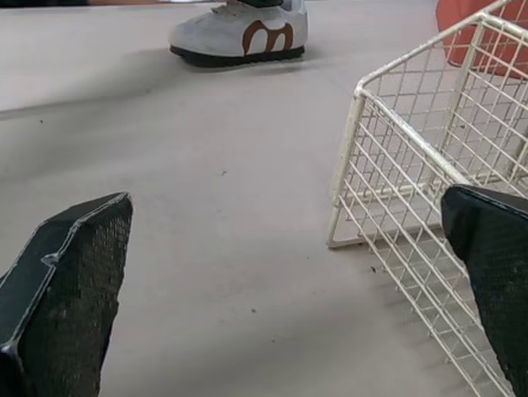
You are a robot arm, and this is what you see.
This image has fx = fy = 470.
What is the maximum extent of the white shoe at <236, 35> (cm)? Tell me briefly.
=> The physical length of the white shoe at <236, 35> comes to roughly 14.4 cm.
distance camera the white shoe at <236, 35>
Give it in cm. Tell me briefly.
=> Looking through the camera, the white shoe at <236, 35> is about 46.3 cm away.
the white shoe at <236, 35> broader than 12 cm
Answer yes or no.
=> No.
